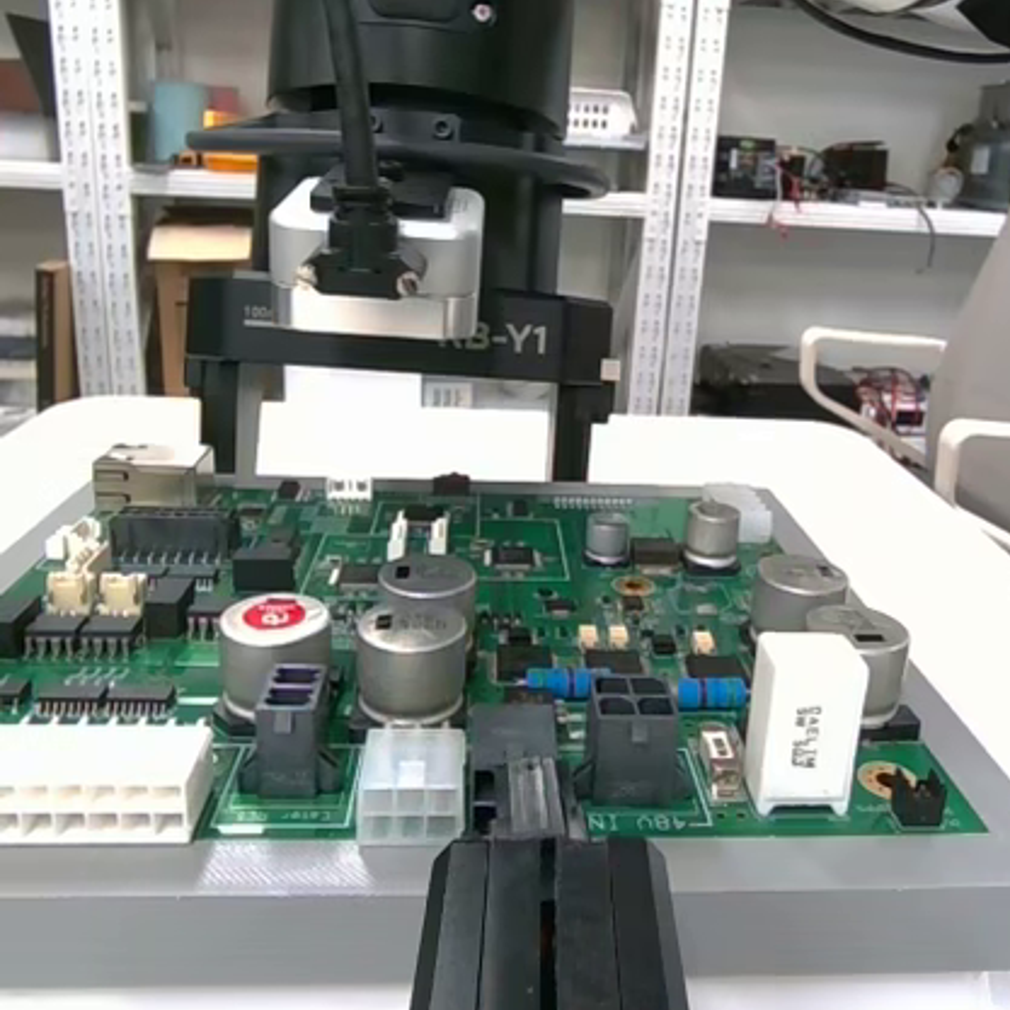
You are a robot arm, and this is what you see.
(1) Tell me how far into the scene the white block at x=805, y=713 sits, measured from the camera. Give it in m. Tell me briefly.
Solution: I'd estimate 0.148 m.
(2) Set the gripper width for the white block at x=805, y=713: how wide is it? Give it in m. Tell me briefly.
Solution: 0.017 m wide.
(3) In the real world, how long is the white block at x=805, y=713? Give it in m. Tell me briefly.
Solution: Approximately 0.028 m.
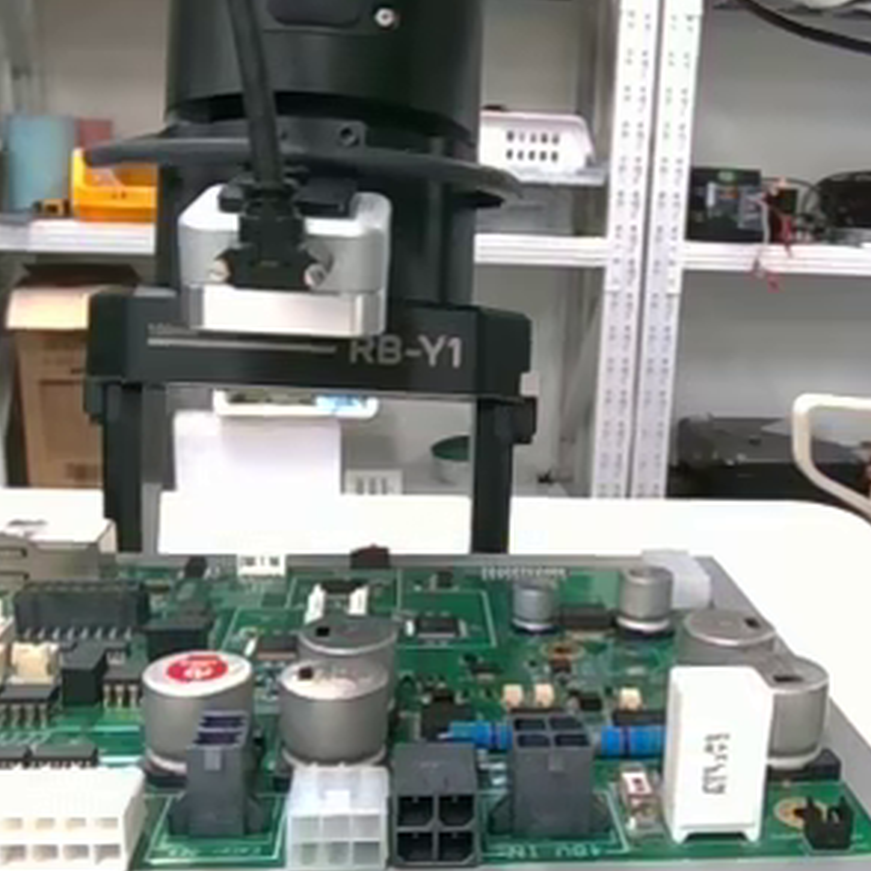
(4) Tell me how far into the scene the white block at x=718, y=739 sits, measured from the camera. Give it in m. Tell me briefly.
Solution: I'd estimate 0.187 m.
